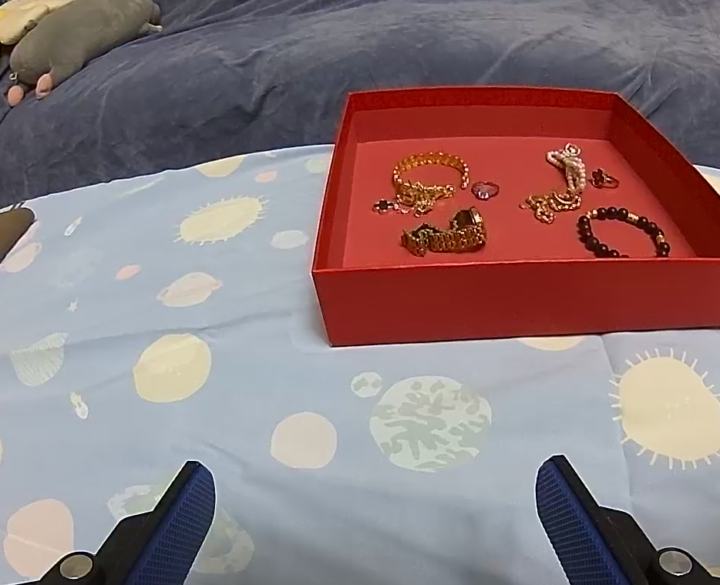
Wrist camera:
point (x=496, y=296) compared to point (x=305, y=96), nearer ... point (x=496, y=296)
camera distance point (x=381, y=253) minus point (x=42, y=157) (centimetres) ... -54.2
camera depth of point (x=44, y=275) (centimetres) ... 32.1
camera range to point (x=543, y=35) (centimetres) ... 71.0
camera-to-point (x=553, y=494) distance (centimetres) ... 9.3
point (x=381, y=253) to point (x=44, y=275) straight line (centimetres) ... 26.5
